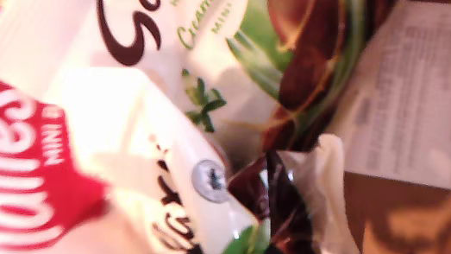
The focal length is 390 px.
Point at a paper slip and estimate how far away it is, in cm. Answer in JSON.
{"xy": [422, 130], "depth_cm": 16.9}
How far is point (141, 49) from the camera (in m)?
0.141
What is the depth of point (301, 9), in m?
0.137
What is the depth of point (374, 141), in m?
0.173
